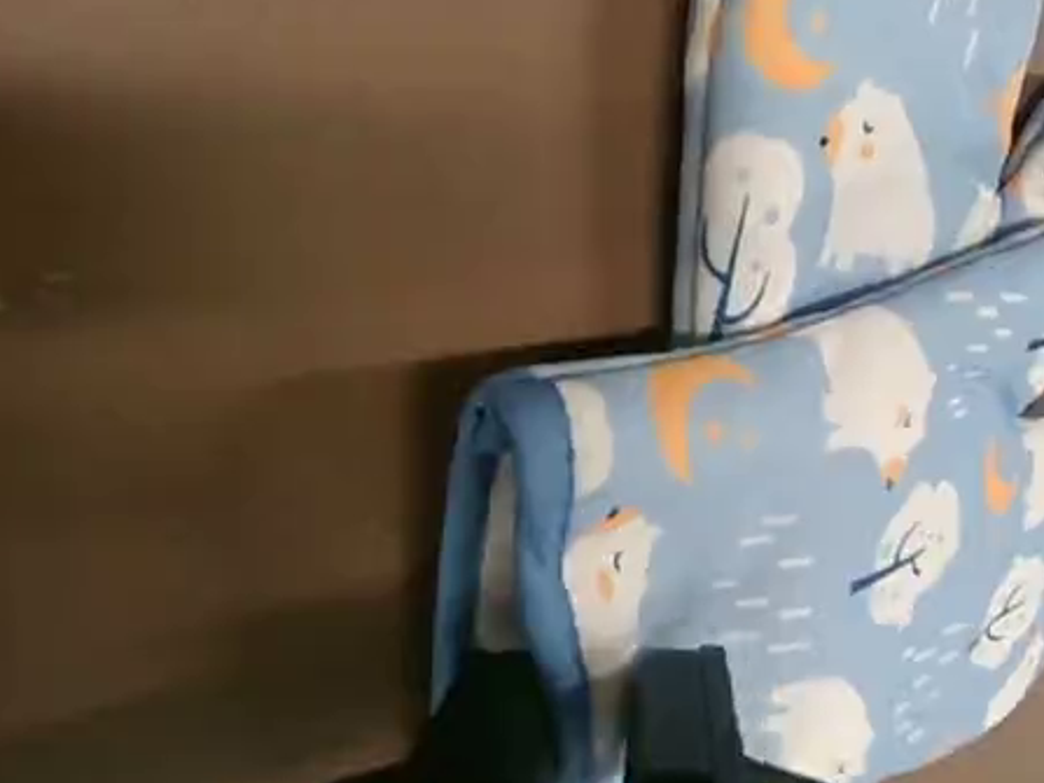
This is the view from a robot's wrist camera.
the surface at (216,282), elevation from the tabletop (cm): 0.0
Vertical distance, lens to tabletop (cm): 14.3
